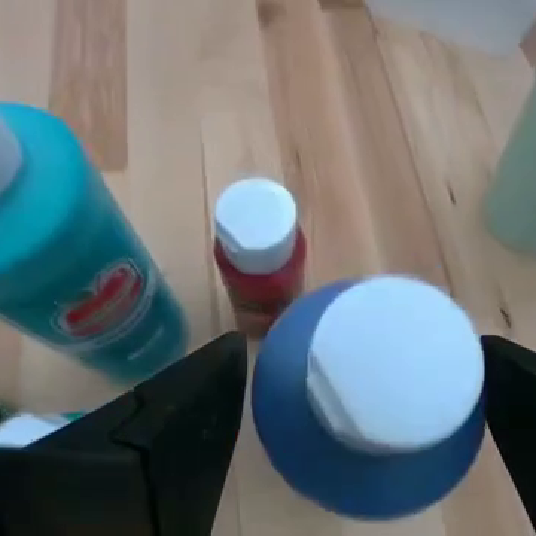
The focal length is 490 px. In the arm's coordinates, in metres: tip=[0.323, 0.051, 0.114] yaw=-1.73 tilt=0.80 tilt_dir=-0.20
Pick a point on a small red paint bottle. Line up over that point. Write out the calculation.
Small red paint bottle: pixel (256, 249)
Where the gripper would land: (366, 352)
Gap right in the image ≈ -0.030 m
Gap up in the image ≈ 0.041 m
Image right, in the arm's axes = (cos(yaw), sin(yaw)) = (cos(-1.73), sin(-1.73)) = (-0.159, -0.987)
Image up, in the arm's axes = (-sin(yaw), cos(yaw)) = (0.987, -0.159)
Move = gap right · image right + gap up · image up = -0.030 · (-0.159, -0.987) + 0.041 · (0.987, -0.159) = (0.045, 0.023) m
New position = tip + move = (0.323, 0.051) + (0.045, 0.023) = (0.368, 0.074) m
Distance to move = √(0.045² + 0.023²) = 0.051 m
Lined up before moving (within 0.02 m)? 0.051 ≥ 0.02, so no
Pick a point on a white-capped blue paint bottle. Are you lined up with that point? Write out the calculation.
White-capped blue paint bottle: pixel (367, 395)
Where the gripper would land: (366, 352)
Gap right in the image ≈ -0.005 m
Gap up in the image ≈ -0.016 m
Image right, in the arm's axes = (cos(yaw), sin(yaw)) = (cos(-1.73), sin(-1.73)) = (-0.159, -0.987)
Image up, in the arm's axes = (-sin(yaw), cos(yaw)) = (0.987, -0.159)
Move = gap right · image right + gap up · image up = -0.005 · (-0.159, -0.987) + (-0.016) · (0.987, -0.159) = (-0.015, 0.007) m
New position = tip + move = (0.323, 0.051) + (-0.015, 0.007) = (0.308, 0.058) m
Distance to move = √((-0.015)² + 0.007²) = 0.017 m
Lined up (within 0.02 m)? 0.017 < 0.02, so yes
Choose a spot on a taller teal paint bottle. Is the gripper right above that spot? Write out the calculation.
Taller teal paint bottle: pixel (6, 237)
Where the gripper would land: (366, 352)
Gap right in the image ≈ -0.081 m
Gap up in the image ≈ 0.021 m
Image right, in the arm's axes = (cos(yaw), sin(yaw)) = (cos(-1.73), sin(-1.73)) = (-0.159, -0.987)
Image up, in the arm's axes = (-sin(yaw), cos(yaw)) = (0.987, -0.159)
Move = gap right · image right + gap up · image up = -0.081 · (-0.159, -0.987) + 0.021 · (0.987, -0.159) = (0.034, 0.077) m
New position = tip + move = (0.323, 0.051) + (0.034, 0.077) = (0.357, 0.128) m
Distance to move = √(0.034² + 0.077²) = 0.084 m
Lined up (within 0.02 m)? 0.084 ≥ 0.02, so no
